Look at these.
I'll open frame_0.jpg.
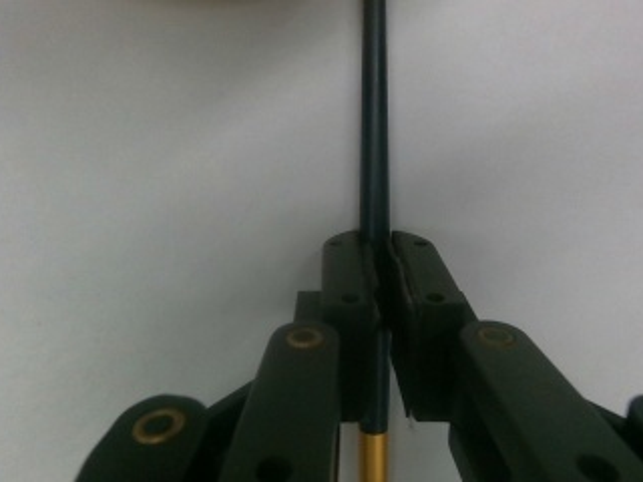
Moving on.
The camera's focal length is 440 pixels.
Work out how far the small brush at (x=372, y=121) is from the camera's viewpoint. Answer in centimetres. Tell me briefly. It's roughly 10.3 centimetres from the lens.
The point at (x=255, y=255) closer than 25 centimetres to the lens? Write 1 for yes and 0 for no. 1
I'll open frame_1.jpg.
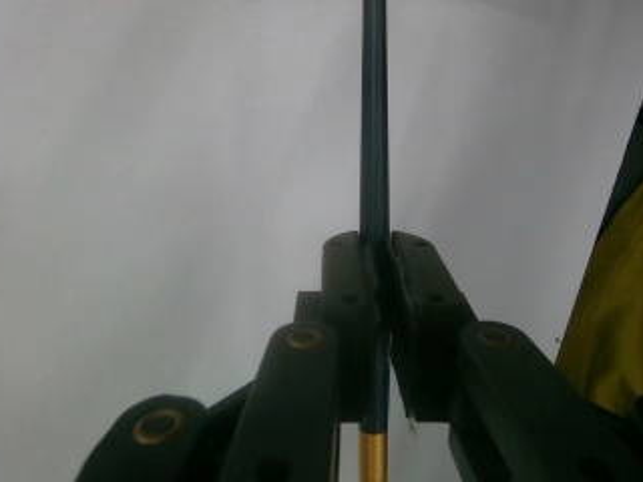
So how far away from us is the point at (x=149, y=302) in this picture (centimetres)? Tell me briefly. Roughly 17.8 centimetres from the viewpoint.
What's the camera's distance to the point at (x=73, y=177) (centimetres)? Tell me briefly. 18.4 centimetres, roughly.
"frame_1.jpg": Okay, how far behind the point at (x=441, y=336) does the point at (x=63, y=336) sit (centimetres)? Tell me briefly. 10.0 centimetres more distance.
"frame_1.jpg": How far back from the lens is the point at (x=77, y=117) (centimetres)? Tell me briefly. The point at (x=77, y=117) sits about 18.9 centimetres away.
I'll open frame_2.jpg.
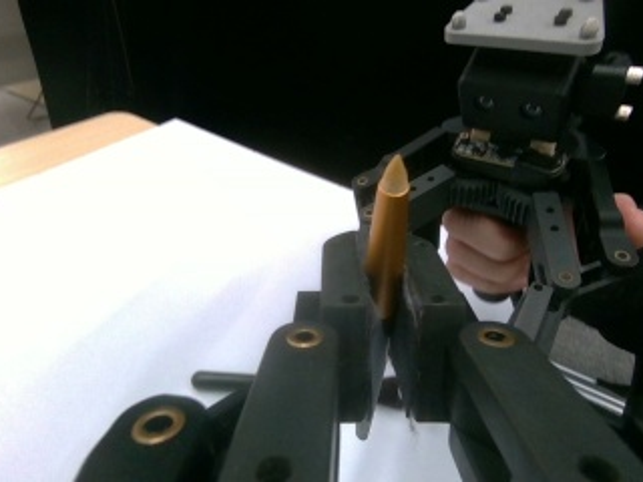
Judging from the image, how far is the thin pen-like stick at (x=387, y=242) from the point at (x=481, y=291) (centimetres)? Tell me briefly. They're about 20.2 centimetres apart.
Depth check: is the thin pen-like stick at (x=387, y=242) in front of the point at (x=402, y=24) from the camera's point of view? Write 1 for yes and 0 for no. 1
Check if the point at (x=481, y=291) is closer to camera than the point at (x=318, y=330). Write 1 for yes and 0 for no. 0
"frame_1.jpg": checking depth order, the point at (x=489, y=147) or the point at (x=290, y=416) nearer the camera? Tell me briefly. It's the point at (x=290, y=416).
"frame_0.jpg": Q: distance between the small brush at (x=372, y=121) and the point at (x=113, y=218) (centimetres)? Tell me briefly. Best guess: 6.5 centimetres.
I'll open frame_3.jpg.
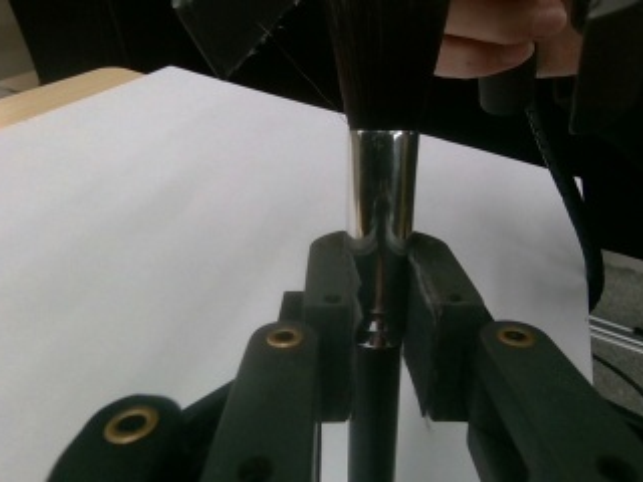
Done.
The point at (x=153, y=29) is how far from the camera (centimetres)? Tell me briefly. Estimated at 126.6 centimetres.
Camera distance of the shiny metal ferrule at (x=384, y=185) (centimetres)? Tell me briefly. Depth: 8.5 centimetres.
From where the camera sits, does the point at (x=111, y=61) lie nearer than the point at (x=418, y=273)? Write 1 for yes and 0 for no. 0
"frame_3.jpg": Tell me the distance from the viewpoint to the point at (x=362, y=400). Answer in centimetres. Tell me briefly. It's 9.4 centimetres away.
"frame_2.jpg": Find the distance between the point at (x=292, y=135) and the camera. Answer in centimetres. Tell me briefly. It's about 120.1 centimetres away.
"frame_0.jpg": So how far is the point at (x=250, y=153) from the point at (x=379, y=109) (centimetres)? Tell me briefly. ~3.2 centimetres
